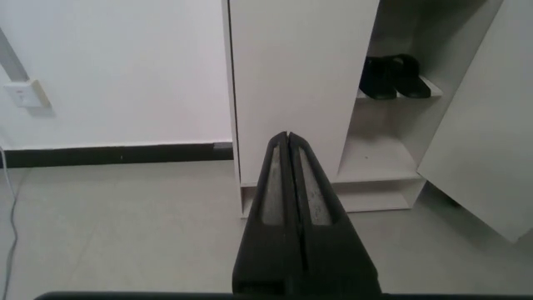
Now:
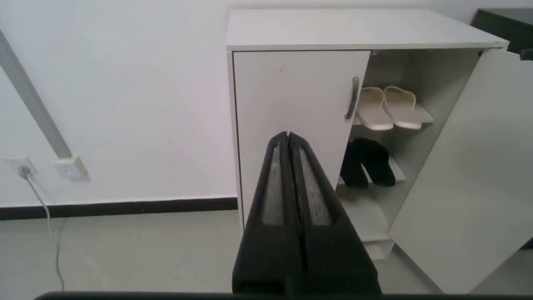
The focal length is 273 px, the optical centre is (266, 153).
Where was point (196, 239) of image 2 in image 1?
[183, 189]
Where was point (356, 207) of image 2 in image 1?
[374, 146]
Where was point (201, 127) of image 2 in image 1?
[186, 40]
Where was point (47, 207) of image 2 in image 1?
[4, 153]
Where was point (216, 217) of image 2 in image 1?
[208, 167]
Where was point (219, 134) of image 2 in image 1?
[209, 50]
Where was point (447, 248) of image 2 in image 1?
[506, 166]
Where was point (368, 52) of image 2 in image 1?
out of view
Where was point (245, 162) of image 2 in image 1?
[238, 30]
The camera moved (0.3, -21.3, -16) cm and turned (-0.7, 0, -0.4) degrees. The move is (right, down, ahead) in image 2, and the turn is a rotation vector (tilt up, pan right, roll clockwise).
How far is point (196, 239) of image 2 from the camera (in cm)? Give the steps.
Match in image 1: (183, 189)
Lens distortion: small
With the camera's turn undone = (183, 189) rotated by (0.7, 0, 0.4) degrees = (183, 185)
Shift in y = 185 − 239 = -54 px
Pixels from centre = 185 − 153 = 32 px
Depth = (focal length × move down − pixels from centre × move ahead) ÷ shift = (273 × (-21.3) − 32 × (-16)) ÷ (-54) = (-5814.9 − (-512)) ÷ (-54) = -5302.9 ÷ (-54) = 98.2 cm
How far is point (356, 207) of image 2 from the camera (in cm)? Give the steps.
Match in image 1: (374, 146)
Lens distortion: small
With the camera's turn undone = (374, 146) rotated by (0.7, 0, 0.4) degrees = (374, 143)
Shift in y = 143 − 207 = -64 px
Pixels from centre = 143 − 153 = -10 px
Depth = (focal length × move down − pixels from centre × move ahead) ÷ shift = (273 × (-21.3) − (-10) × (-16)) ÷ (-64) = (-5814.9 − 160) ÷ (-64) = -5974.9 ÷ (-64) = 93.4 cm
